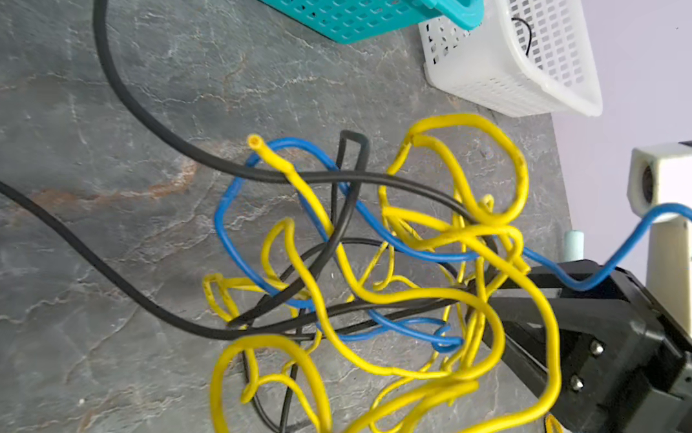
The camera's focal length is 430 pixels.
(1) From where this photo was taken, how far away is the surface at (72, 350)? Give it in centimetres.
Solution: 19.2 centimetres
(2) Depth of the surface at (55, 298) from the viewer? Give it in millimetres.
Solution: 194 millimetres
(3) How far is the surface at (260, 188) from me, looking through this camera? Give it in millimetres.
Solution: 275 millimetres
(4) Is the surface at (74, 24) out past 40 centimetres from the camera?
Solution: No
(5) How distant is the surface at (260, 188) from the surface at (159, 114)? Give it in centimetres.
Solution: 6.3 centimetres
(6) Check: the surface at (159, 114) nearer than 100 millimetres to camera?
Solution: No
